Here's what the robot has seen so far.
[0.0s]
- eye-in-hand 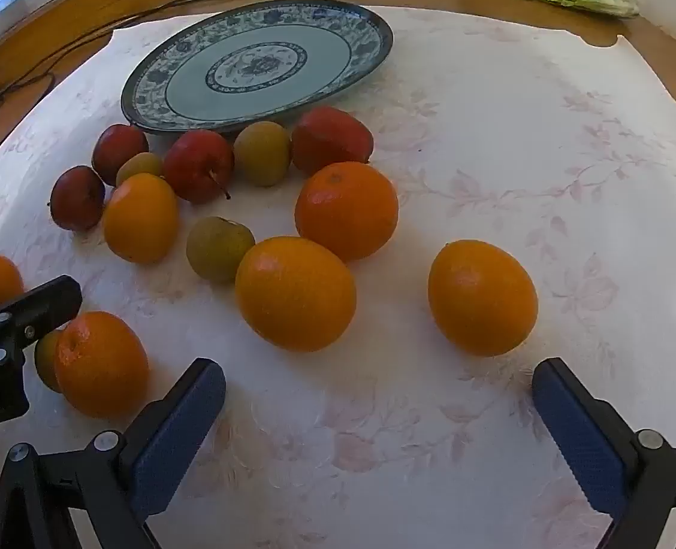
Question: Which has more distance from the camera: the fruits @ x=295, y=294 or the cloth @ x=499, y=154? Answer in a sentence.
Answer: The cloth is the more distant one.

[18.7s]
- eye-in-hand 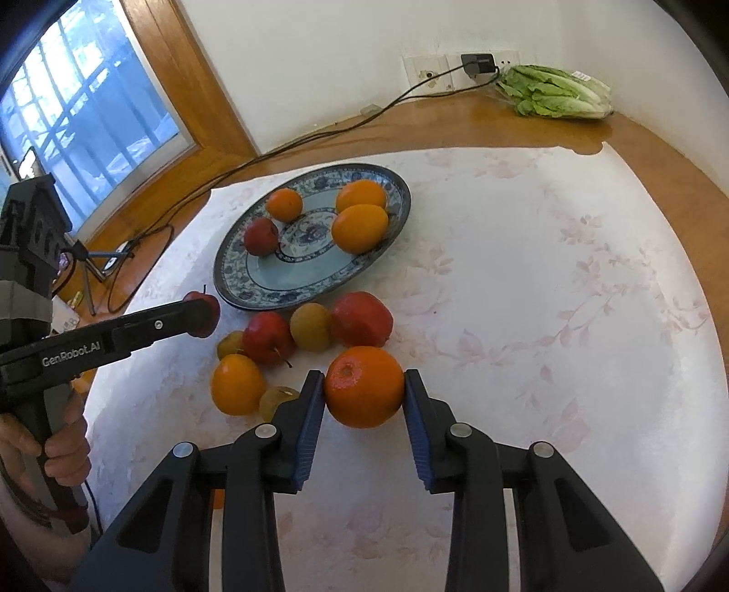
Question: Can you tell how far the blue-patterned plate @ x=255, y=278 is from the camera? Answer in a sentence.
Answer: The camera is 0.215m from the blue-patterned plate @ x=255, y=278.

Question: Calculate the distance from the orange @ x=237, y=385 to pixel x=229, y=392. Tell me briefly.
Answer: 0.006m or so.

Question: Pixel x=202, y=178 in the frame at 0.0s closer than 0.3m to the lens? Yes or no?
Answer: Yes

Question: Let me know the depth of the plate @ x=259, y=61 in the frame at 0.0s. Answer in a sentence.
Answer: That's 0.214m.

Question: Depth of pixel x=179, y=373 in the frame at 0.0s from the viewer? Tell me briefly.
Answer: About 0.119m from the camera.

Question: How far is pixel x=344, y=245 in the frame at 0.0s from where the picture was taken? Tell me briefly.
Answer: Estimated at 0.118m.

